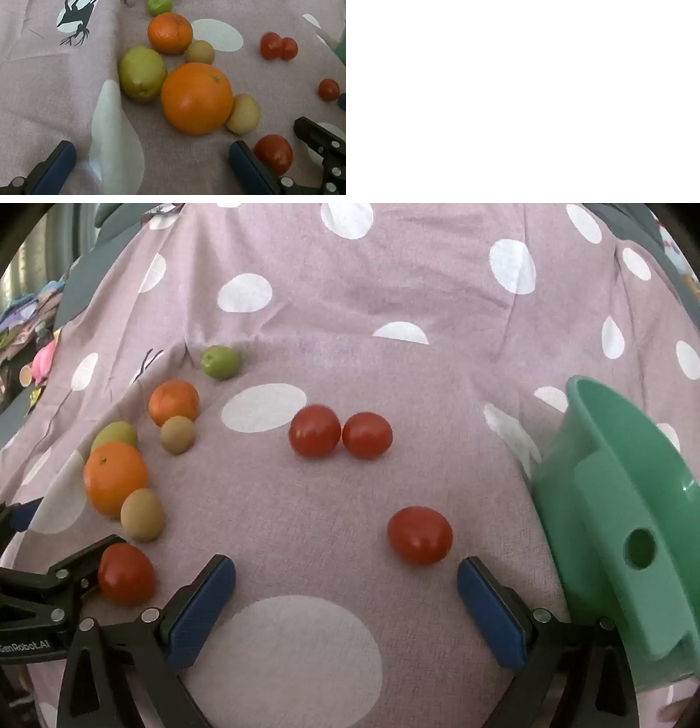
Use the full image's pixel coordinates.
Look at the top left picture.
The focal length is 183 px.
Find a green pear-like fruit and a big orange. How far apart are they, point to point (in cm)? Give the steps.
Green pear-like fruit: at (142, 78), depth ~ 11.4 cm
Big orange: at (197, 97), depth ~ 9.5 cm
Gap across the image ~ 3.2 cm
Depth gap = 11.4 - 9.5 = 1.9 cm
Distance = sqrt(gap across the image**2 + depth gap**2) = sqrt(3.2**2 + 1.9**2) = 3.7 cm
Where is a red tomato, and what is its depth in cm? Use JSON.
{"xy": [273, 153], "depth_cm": 8.3}
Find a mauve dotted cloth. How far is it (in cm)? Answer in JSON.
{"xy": [34, 75], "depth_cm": 14.7}
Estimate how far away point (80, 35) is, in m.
0.18
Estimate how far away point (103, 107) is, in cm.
9.5
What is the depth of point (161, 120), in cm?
12.2
